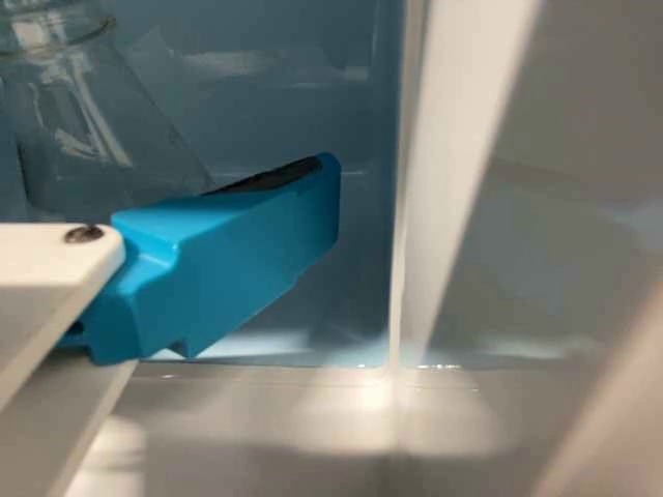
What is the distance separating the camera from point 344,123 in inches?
9.23

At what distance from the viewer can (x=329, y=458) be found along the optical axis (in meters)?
0.162

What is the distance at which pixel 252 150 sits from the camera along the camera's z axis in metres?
0.249

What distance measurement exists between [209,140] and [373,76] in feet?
0.310

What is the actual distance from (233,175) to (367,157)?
77 millimetres

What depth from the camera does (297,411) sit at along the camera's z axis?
0.174 meters

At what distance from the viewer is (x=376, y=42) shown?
0.205 meters

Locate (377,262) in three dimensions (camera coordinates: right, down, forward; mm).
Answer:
(25, 7, 228)

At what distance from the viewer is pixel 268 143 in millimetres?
245

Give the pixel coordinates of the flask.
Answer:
(73, 93)

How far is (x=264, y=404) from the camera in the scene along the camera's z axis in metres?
0.176

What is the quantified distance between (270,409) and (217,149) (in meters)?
0.145

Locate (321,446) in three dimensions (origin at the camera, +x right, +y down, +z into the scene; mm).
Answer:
(-2, 72, 165)

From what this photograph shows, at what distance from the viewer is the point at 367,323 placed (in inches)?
7.96
